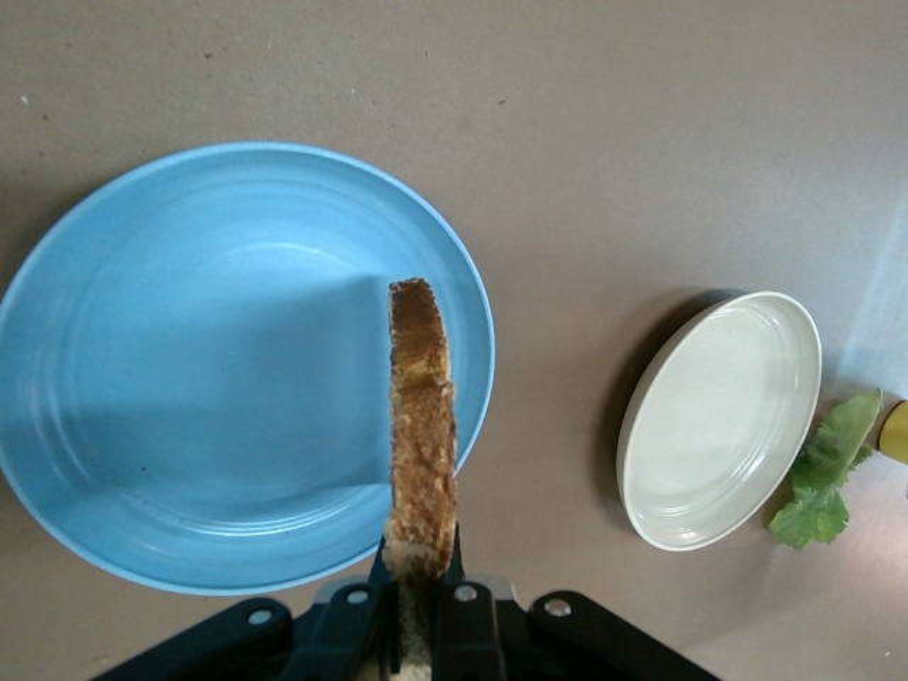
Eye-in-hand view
- blue plate position in the image: 170,383
- the slice long side: 7.4 cm.
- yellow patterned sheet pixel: Can't see any yellow patterned sheet.
